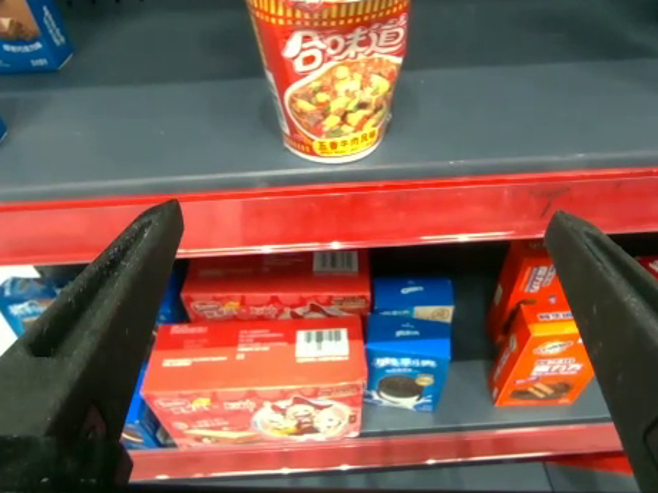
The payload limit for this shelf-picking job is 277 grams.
Roughly how far is pixel (x=535, y=424) from pixel (x=225, y=103) in the actual scene (cm)? Roughly is fine. Leave out the unit.
Answer: 53
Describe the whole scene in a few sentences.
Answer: A gripper with two dark fingers is facing a store-style shelf with red front edges. A red instant noodle cup stands on the upper shelf, while red, blue and orange snack boxes sit on the shelf below.
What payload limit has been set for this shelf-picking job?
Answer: The payload limit is 277 grams.
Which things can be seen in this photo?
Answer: There is a red noodle cup, red, blue and orange snack boxes, dark shelves with red edges, and two dark gripper fingers.
How far is pixel (x=224, y=273) to the tapered red noodle cup near (x=330, y=72) (cm)? Roughly is fine. Leave out the unit.
Answer: 38
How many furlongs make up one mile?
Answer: Eight furlongs
the depth at the tapered red noodle cup near (x=330, y=72) (cm)? Roughly is fine. Leave out the unit.
Answer: 25
